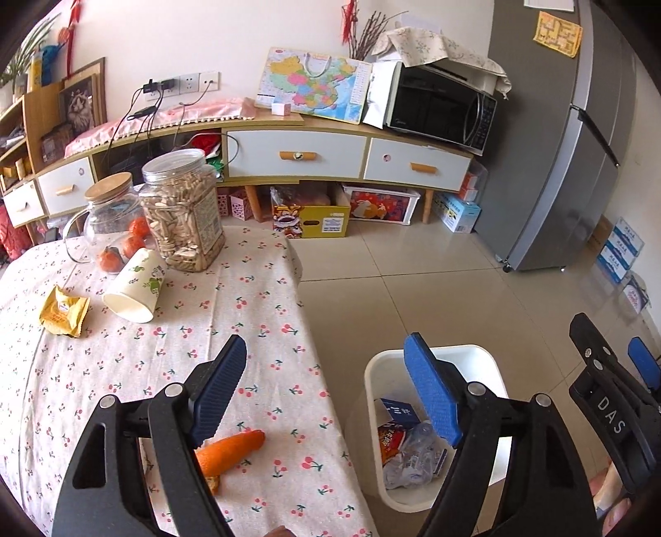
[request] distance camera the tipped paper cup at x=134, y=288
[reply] 22.5 centimeters.
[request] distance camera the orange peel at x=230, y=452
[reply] 15.6 centimeters.
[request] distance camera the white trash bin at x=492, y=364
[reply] 32.1 centimeters.
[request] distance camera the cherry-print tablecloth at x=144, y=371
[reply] 20.7 centimeters.
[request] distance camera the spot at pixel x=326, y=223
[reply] 90.5 centimeters.
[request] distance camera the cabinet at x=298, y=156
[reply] 78.4 centimeters.
